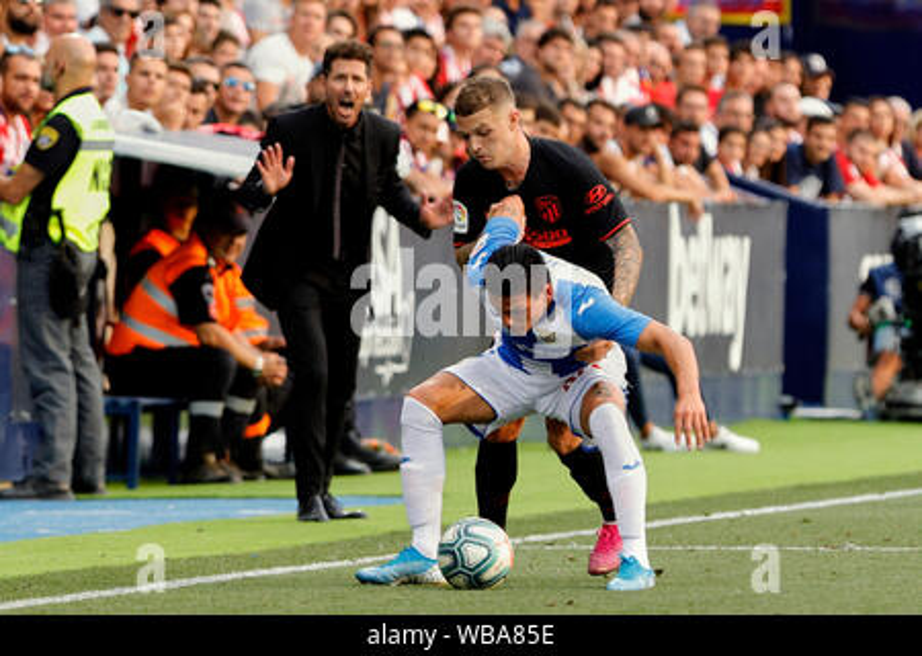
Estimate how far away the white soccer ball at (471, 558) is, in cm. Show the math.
Endpoints: (437, 554), (514, 554)
Actual span ≈ 28.9 cm
Span in pixels = 514 − 437 = 77 px
Focal length ≈ 4630 px
Distance = focal length × actual span ÷ span in pixels = 4630 × 28.9 ÷ 77 = 1737.8 cm
